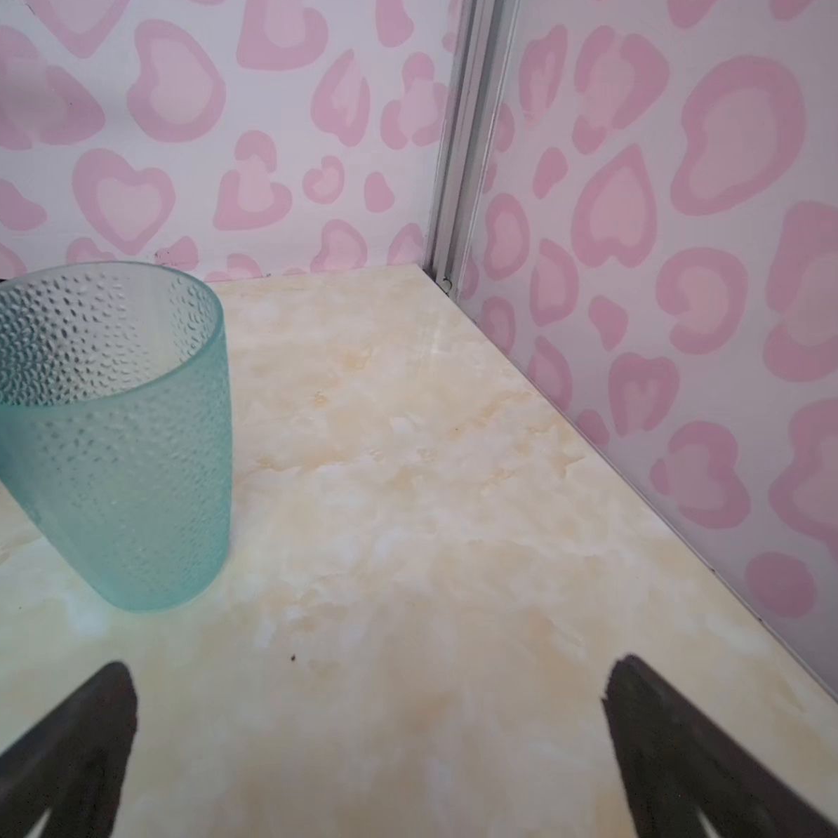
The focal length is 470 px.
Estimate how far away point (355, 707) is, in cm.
17.7
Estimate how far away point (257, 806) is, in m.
0.154
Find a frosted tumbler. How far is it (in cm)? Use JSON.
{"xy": [78, 359], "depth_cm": 18.1}
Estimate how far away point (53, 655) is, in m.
0.182
